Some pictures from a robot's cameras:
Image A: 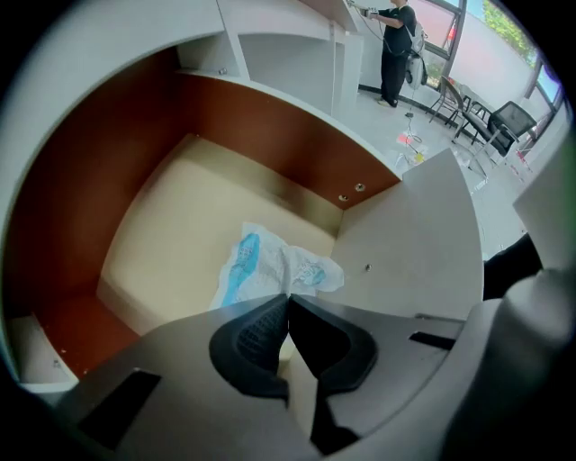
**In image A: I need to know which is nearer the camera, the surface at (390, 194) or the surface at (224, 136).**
It's the surface at (390, 194).

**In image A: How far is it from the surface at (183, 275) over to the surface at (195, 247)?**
Around 3.8 centimeters, point to point.

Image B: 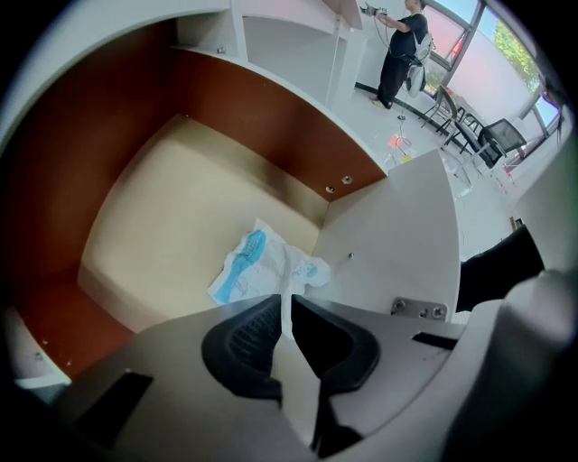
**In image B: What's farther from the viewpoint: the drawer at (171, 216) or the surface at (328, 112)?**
the drawer at (171, 216)

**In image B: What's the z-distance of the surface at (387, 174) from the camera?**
About 12.8 centimeters.

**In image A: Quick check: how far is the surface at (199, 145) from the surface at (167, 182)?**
Straight line: 7.1 centimeters.

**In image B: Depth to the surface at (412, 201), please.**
Approximately 9.4 centimeters.

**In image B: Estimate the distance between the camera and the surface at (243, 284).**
14.8 centimeters.

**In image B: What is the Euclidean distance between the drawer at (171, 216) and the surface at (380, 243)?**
roughly 22.2 centimeters

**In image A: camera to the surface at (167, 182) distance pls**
Somewhere near 14.6 centimeters.

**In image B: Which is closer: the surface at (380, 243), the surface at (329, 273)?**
Closer: the surface at (380, 243)

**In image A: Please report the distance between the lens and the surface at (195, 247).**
Approximately 14.5 centimeters.

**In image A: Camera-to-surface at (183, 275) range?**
About 13.3 centimeters.

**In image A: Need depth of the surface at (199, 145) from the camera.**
Roughly 16.3 centimeters.

